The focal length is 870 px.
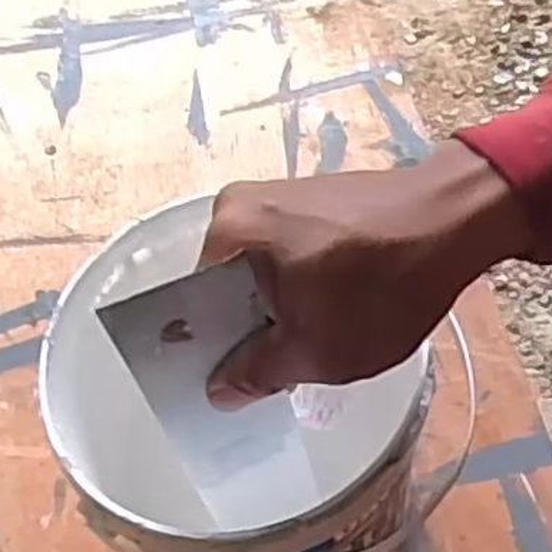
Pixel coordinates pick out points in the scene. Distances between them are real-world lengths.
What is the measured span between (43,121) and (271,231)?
1.613 feet

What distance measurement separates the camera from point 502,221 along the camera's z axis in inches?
11.81

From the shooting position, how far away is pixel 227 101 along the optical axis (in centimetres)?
73.7

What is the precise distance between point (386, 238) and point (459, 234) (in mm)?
26

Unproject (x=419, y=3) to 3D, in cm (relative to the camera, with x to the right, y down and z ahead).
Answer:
(31.4, -59.5, 188.1)

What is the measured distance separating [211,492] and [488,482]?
0.21m

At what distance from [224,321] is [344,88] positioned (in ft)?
1.49

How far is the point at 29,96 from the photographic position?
75.3 centimetres

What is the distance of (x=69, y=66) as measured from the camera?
770 mm

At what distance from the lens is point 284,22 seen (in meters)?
0.78

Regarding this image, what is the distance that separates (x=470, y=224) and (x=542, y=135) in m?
0.04

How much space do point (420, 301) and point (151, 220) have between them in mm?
169

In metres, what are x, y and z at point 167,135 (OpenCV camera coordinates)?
(-0.088, -0.115, 0.720)

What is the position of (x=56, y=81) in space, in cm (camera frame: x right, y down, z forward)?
(-18.8, -16.8, 76.4)

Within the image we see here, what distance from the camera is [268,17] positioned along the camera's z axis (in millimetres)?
784

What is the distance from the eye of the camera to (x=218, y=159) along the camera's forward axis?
704mm

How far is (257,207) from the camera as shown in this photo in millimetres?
309

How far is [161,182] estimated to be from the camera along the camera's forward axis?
70.2cm
